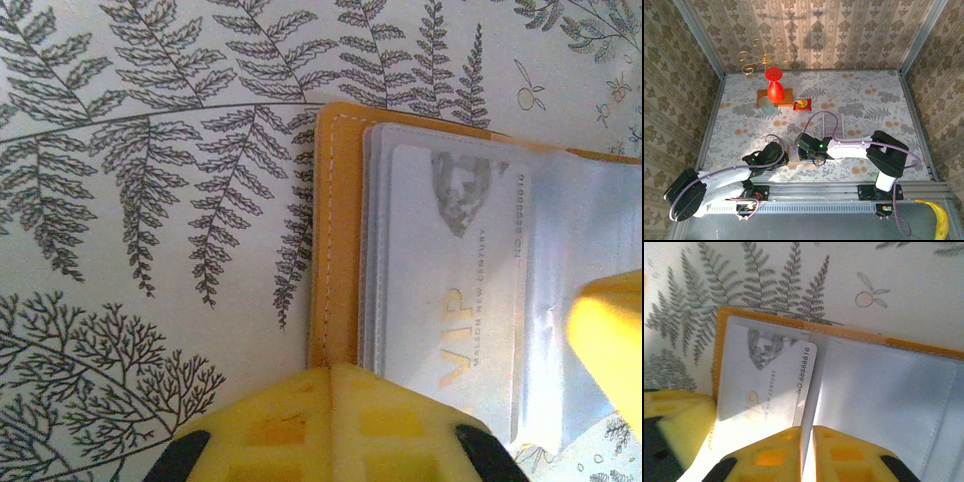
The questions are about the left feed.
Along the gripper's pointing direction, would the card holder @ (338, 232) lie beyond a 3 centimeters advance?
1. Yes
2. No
2
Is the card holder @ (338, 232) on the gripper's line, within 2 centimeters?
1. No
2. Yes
1
